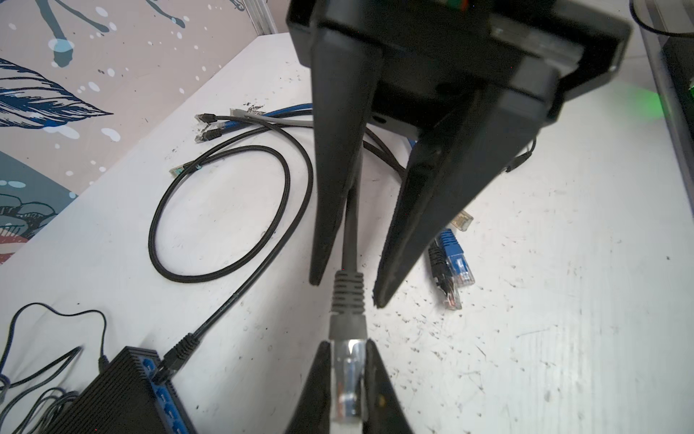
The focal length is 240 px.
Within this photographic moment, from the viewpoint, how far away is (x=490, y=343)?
156mm

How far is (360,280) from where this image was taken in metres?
0.09

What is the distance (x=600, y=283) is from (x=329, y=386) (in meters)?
0.19

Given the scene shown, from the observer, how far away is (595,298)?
0.509 feet

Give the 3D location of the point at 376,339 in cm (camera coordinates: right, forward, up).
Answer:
(2.2, 17.3, -8.5)

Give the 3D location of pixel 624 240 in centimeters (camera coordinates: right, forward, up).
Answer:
(19.4, 16.9, -1.9)

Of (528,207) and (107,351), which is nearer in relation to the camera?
(528,207)

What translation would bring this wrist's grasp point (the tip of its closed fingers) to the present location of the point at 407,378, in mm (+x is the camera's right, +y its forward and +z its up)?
(40, 62, -49)

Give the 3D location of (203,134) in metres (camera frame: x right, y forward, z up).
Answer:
(-0.230, 0.394, 0.117)

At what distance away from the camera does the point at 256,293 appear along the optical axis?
8.57 inches

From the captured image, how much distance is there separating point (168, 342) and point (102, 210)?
27.3 cm

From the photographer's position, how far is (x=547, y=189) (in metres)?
0.20

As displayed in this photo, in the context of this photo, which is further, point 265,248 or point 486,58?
point 265,248

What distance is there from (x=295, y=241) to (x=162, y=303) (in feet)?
0.47

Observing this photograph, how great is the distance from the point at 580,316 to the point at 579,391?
4.1cm

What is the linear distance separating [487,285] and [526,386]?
5.6 centimetres

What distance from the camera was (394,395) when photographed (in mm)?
69

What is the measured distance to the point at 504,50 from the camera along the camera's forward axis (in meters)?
0.07

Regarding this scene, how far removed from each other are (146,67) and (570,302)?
2.349 ft

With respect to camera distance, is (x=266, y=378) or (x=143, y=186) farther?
(x=143, y=186)

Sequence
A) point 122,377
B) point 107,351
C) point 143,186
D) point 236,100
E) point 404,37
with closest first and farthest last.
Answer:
point 404,37
point 122,377
point 107,351
point 143,186
point 236,100

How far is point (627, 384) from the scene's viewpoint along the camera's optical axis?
131mm

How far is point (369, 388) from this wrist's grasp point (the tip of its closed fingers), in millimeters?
25

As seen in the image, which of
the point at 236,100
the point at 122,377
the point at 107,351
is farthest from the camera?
the point at 236,100

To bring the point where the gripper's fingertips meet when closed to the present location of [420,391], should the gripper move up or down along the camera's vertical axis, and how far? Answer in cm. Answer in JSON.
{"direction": "down", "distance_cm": 5.3}

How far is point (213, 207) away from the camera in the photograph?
0.30 meters

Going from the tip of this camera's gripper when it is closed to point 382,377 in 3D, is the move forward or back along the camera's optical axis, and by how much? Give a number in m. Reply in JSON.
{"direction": "back", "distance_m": 0.020}
